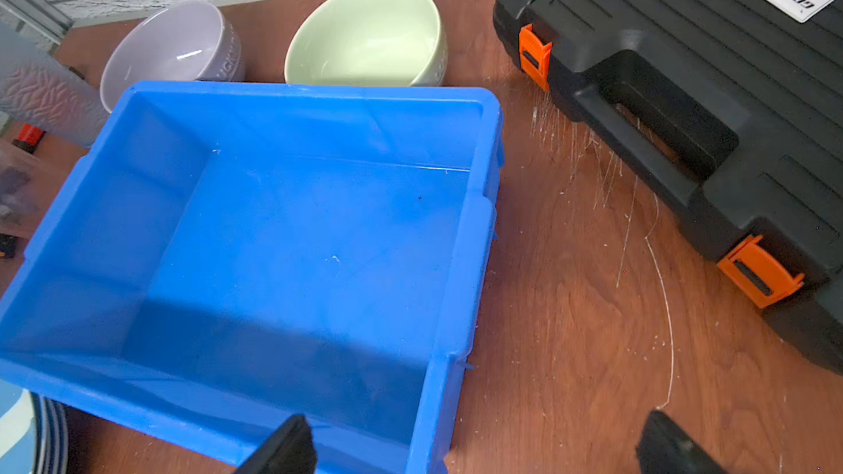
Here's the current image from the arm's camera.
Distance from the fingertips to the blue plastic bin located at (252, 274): 34.4 cm.
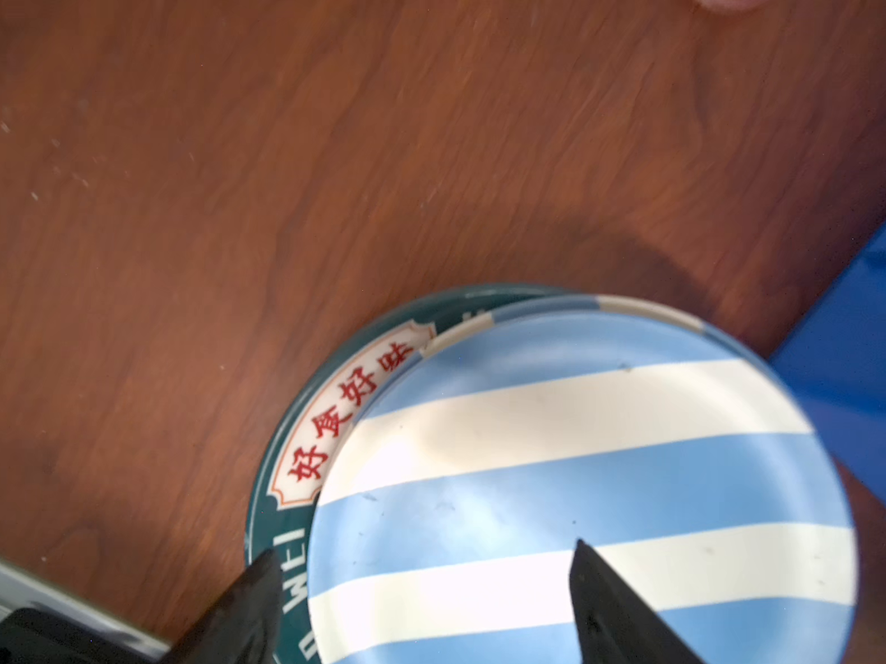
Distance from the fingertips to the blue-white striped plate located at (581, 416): 8.1 cm.
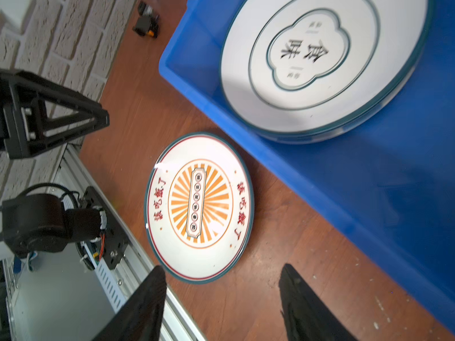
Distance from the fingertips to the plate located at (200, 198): 19.8 cm.
